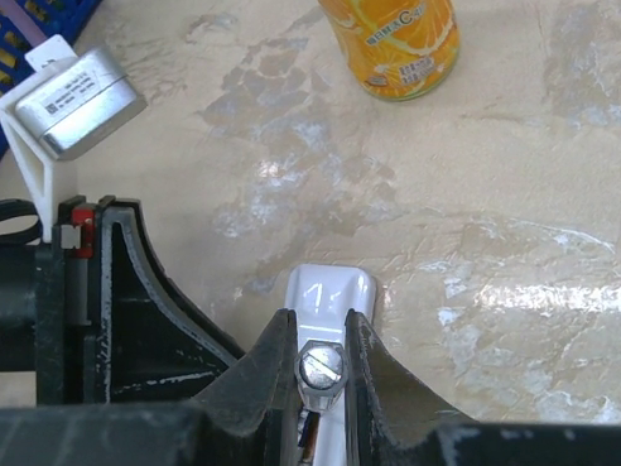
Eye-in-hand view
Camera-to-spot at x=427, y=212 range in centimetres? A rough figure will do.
27
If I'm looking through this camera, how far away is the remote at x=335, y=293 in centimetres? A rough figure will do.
26
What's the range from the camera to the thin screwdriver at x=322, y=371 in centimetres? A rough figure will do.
11
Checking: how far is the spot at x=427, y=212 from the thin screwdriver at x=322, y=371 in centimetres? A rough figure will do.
17
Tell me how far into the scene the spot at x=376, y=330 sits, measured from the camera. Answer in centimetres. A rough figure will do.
26
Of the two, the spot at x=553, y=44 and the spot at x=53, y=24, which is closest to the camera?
spot at x=553, y=44
